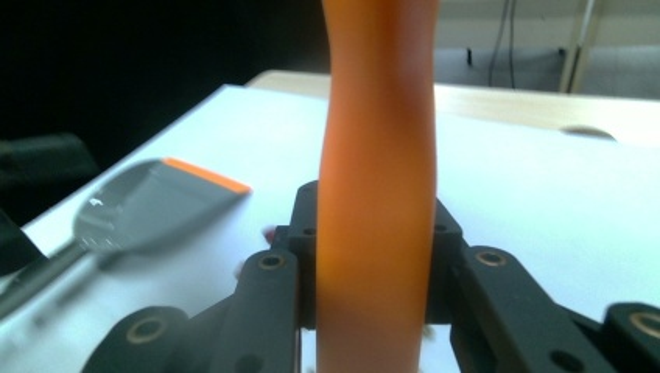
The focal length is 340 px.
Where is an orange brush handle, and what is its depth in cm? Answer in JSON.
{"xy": [377, 181], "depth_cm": 6.7}
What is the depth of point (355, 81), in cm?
6.4
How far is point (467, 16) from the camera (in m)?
1.29
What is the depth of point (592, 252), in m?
0.23
